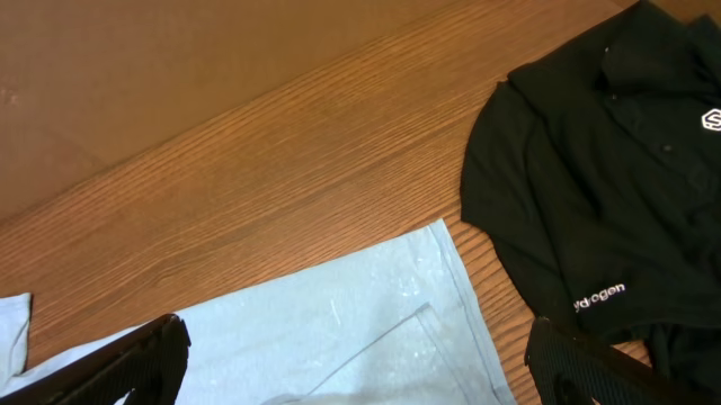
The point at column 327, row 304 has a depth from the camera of 349 mm.
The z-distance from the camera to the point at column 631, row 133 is 380 mm.
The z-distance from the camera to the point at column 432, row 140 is 417 mm.
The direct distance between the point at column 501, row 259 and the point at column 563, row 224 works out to 65 mm.
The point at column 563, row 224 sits 338 mm from the camera.
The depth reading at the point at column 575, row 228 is 334 mm.
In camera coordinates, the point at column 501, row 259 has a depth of 348 mm.
